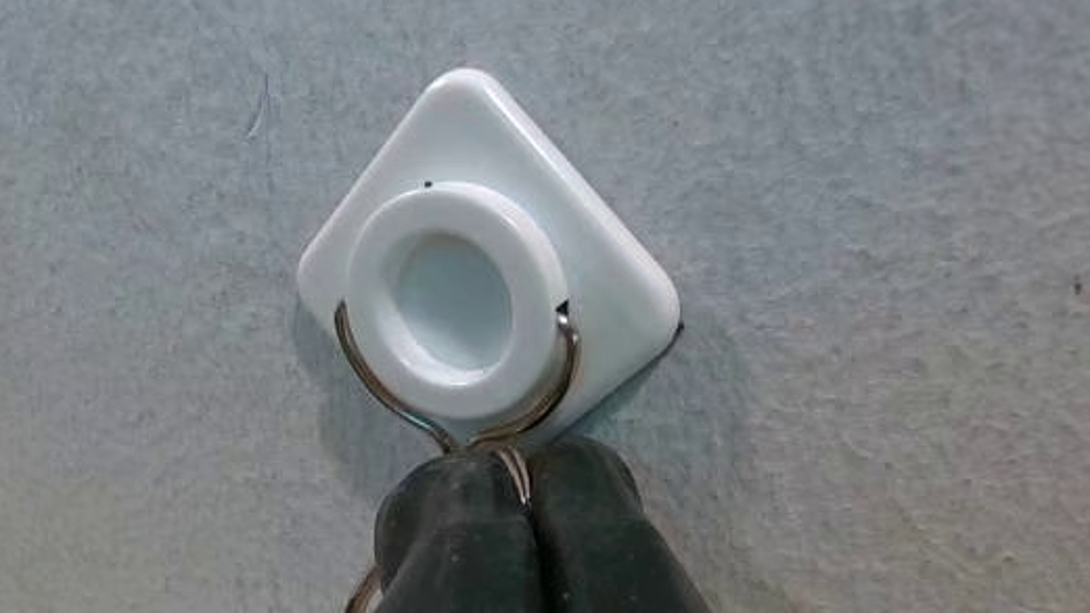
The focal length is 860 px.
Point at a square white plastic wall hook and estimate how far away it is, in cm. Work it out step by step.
Location: (471, 231)
Edge pixels: (373, 162), (592, 407)
Span in the image = √((592 − 373)² + (407 − 162)²) = 329 px
Real span ≈ 4.0 cm
Depth = focal length × real span / span in the image = 860 × 4.0 / 329 = 10.5 cm
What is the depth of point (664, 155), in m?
0.09
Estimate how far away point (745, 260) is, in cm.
9.1
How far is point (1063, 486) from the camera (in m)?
0.08
